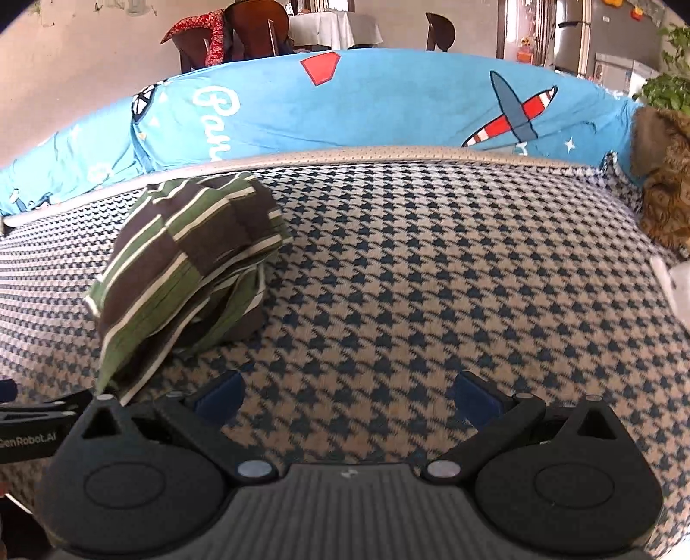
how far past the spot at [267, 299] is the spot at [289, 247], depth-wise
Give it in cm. about 4.6 cm
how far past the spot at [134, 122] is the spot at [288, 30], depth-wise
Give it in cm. about 66.3 cm
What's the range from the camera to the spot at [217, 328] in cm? about 23.1 cm
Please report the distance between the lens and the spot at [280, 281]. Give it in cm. about 28.5 cm
